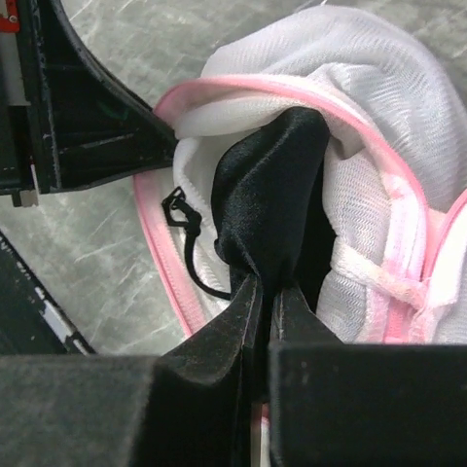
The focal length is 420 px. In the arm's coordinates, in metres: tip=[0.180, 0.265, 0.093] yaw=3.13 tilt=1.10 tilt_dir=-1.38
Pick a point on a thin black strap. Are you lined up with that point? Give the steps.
Thin black strap: pixel (173, 203)
Spot straight below the gripper: (338, 293)
Gap right in the picture ≈ -0.094 m
Gap up in the picture ≈ 0.053 m
Picture right, in the arm's axes = (cos(yaw), sin(yaw)) = (cos(3.13), sin(3.13)) = (-1.000, 0.012)
Picture up, in the arm's axes = (-sin(yaw), cos(yaw)) = (-0.012, -1.000)
Move = gap right × picture right + gap up × picture up = -0.094 × (-1.000, 0.012) + 0.053 × (-0.012, -1.000) = (0.093, -0.054) m
Goal = tip + move = (0.180, 0.265) + (0.093, -0.054) = (0.273, 0.211) m
Distance to move = √(0.093² + (-0.054)²) = 0.108 m
Lined up (within 0.02 m)? 0.108 ≥ 0.02, so no
